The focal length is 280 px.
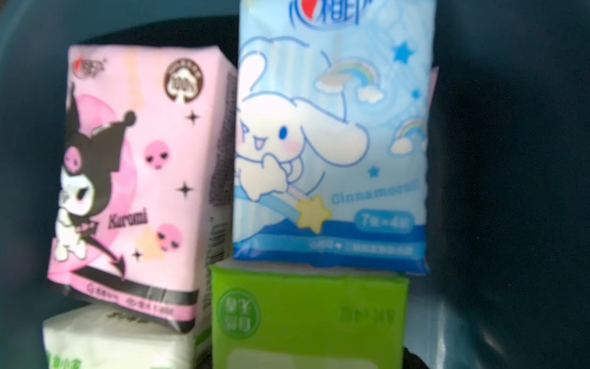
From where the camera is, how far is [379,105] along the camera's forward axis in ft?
0.231

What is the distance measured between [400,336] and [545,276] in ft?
0.159

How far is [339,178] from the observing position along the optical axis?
0.235 feet

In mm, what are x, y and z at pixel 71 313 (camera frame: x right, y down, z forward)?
(-73, 39, 92)

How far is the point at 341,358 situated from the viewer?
0.067 metres

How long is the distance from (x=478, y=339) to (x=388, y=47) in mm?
113

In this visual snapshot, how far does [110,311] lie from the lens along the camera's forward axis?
90mm

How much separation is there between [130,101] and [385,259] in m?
0.080

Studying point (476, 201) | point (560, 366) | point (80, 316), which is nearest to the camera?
point (560, 366)

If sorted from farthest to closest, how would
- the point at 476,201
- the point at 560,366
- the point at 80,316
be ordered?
the point at 476,201 > the point at 80,316 > the point at 560,366

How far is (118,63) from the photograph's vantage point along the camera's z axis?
84mm

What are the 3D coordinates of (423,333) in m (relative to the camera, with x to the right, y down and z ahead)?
(0.059, 0.063, 0.120)

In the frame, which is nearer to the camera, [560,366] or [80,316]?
[560,366]

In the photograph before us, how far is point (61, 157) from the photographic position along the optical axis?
0.093 metres

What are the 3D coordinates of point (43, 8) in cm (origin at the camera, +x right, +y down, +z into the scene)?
(-6.8, -4.4, 8.3)

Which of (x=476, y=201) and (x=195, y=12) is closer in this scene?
(x=195, y=12)

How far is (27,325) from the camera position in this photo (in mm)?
88

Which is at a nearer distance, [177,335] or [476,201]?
[177,335]

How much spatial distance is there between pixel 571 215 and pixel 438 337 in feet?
0.254

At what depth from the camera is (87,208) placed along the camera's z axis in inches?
3.33

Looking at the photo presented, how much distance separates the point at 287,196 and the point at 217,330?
0.038 meters

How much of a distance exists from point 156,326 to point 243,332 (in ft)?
0.104

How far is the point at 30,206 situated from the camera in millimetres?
88
